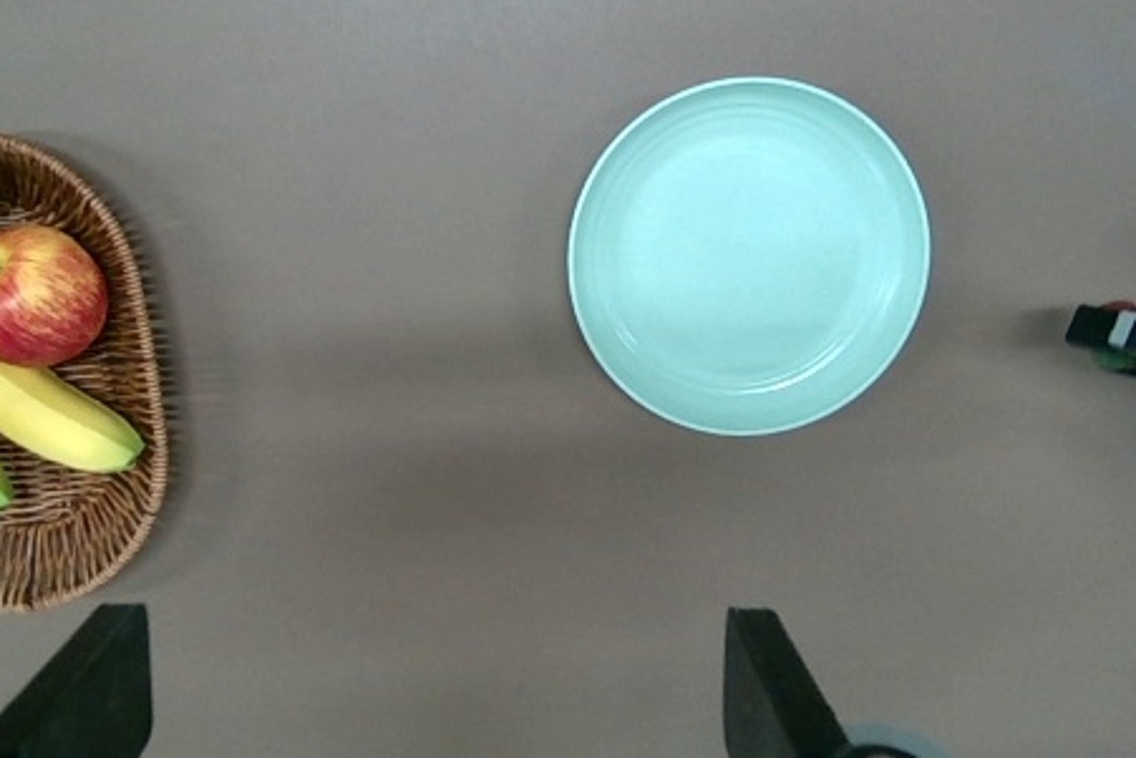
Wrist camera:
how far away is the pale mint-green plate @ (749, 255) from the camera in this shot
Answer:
Approximately 550 mm
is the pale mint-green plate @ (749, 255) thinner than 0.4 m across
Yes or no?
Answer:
Yes
